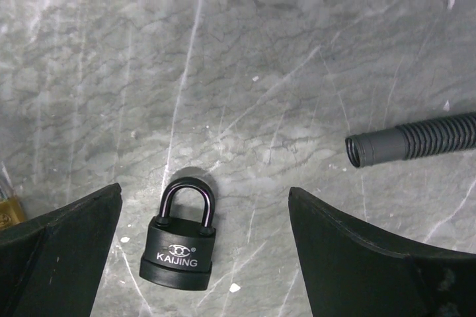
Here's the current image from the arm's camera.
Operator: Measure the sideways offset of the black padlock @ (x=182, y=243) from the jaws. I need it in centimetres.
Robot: 1.8 cm to the left
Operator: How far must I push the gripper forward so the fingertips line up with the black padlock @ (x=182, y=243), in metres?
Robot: 0.007 m
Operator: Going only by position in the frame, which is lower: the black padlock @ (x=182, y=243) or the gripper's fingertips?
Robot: the black padlock @ (x=182, y=243)
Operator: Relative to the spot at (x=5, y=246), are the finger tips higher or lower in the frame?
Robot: higher
